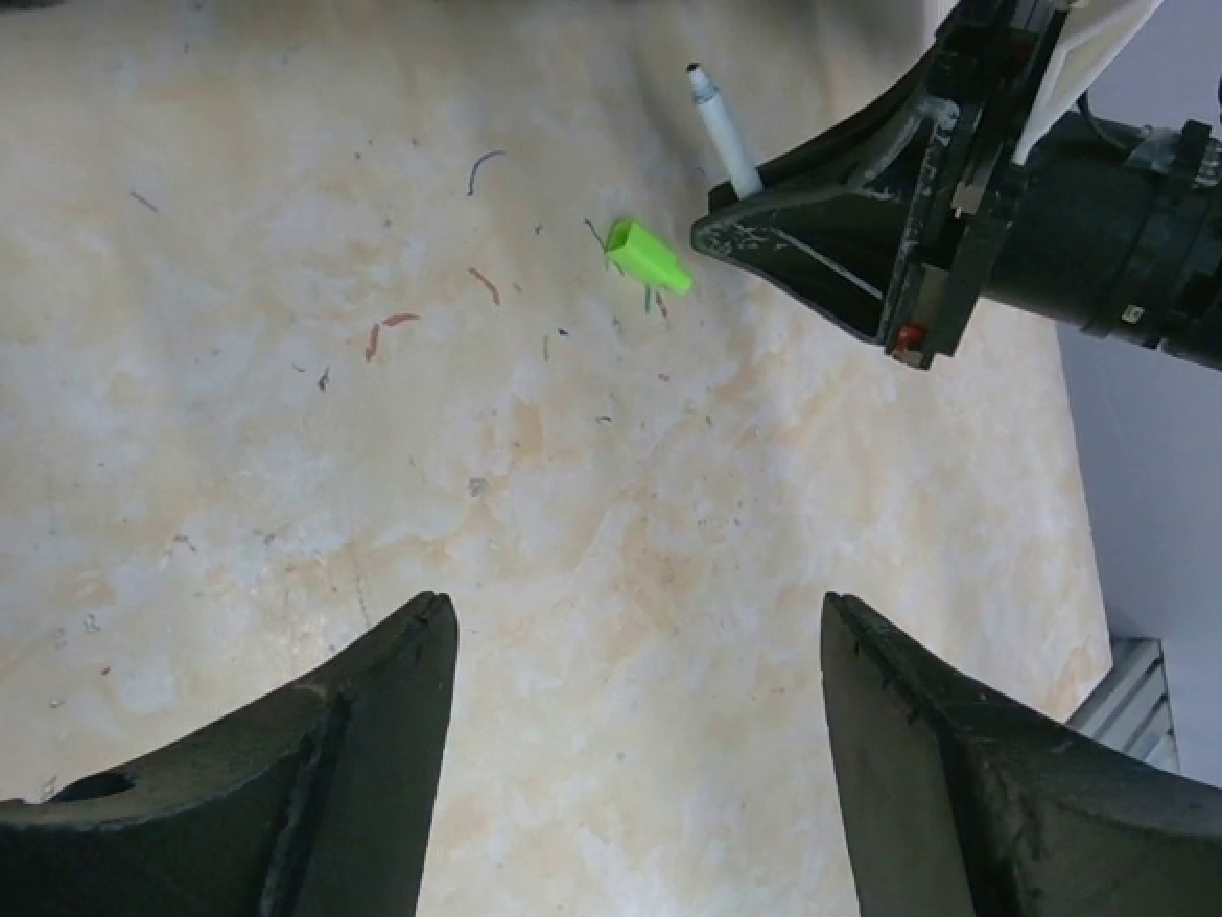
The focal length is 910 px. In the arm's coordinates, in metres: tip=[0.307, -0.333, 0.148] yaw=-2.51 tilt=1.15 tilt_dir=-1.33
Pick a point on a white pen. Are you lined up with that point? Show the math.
White pen: pixel (711, 105)
Where the gripper would land, going straight down: (320, 619)
Gap right in the image ≈ 0.094 m
Gap up in the image ≈ 0.163 m
Image right, in the arm's axes = (cos(yaw), sin(yaw)) = (cos(-2.51), sin(-2.51)) = (-0.807, -0.590)
Image up, in the arm's axes = (-sin(yaw), cos(yaw)) = (0.590, -0.807)
Move = gap right × image right + gap up × image up = 0.094 × (-0.807, -0.590) + 0.163 × (0.590, -0.807) = (0.020, -0.187) m
Target = tip + move = (0.307, -0.333) + (0.020, -0.187) = (0.327, -0.520) m
Length of the move = √(0.020² + (-0.187)²) = 0.188 m
Lined up (within 0.02 m)? 0.188 ≥ 0.02, so no
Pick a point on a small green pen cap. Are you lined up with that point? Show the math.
Small green pen cap: pixel (638, 249)
Where the gripper would land, going straight down: (320, 619)
Gap right in the image ≈ 0.103 m
Gap up in the image ≈ 0.132 m
Image right, in the arm's axes = (cos(yaw), sin(yaw)) = (cos(-2.51), sin(-2.51)) = (-0.807, -0.590)
Image up, in the arm's axes = (-sin(yaw), cos(yaw)) = (0.590, -0.807)
Move = gap right × image right + gap up × image up = 0.103 × (-0.807, -0.590) + 0.132 × (0.590, -0.807) = (-0.005, -0.167) m
Target = tip + move = (0.307, -0.333) + (-0.005, -0.167) = (0.302, -0.500) m
Length of the move = √((-0.005)² + (-0.167)²) = 0.167 m
Lined up (within 0.02 m)? 0.167 ≥ 0.02, so no
